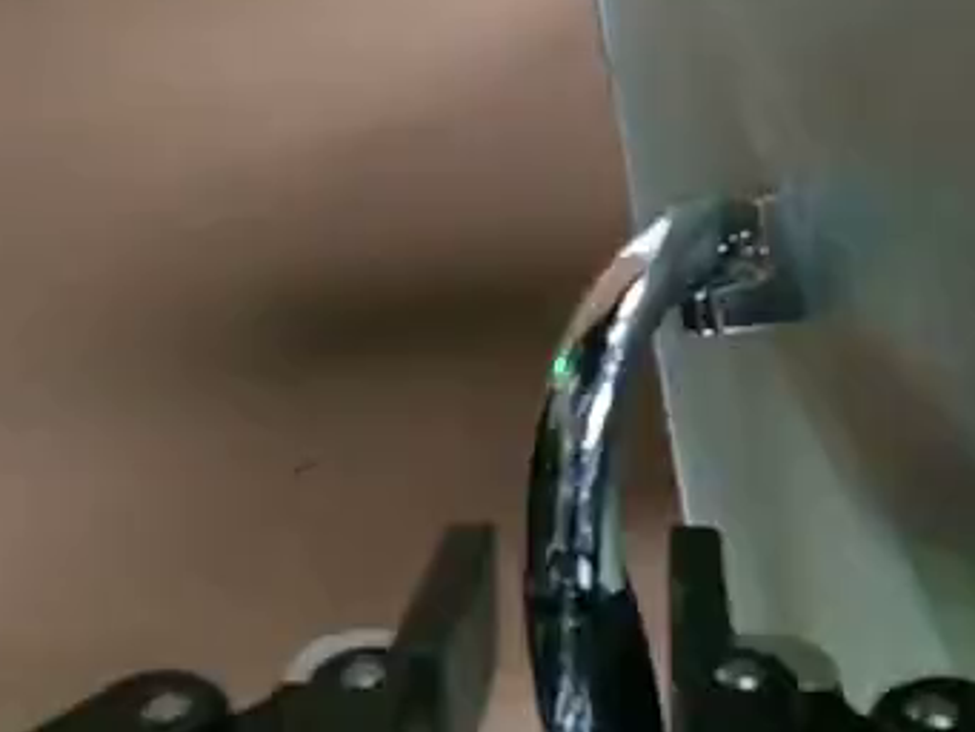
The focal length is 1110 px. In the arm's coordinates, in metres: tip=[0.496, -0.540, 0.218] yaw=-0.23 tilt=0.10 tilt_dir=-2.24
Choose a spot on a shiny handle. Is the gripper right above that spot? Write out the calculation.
Shiny handle: at (570, 501)
Spot straight below the gripper: (583, 587)
Offset right in the picture ≈ -0.001 m
Offset up in the picture ≈ 0.017 m
Picture right, in the arm's axes = (cos(yaw), sin(yaw)) = (cos(-0.23), sin(-0.23)) = (0.974, -0.228)
Picture up, in the arm's axes = (-sin(yaw), cos(yaw)) = (0.228, 0.974)
Move = offset right × picture right + offset up × picture up = -0.001 × (0.974, -0.228) + 0.017 × (0.228, 0.974) = (0.003, 0.017) m
New position = tip + move = (0.496, -0.540) + (0.003, 0.017) = (0.499, -0.523) m
Length of the move = √(0.003² + 0.017²) = 0.017 m
Lined up (within 0.02 m)? 0.017 < 0.02, so yes
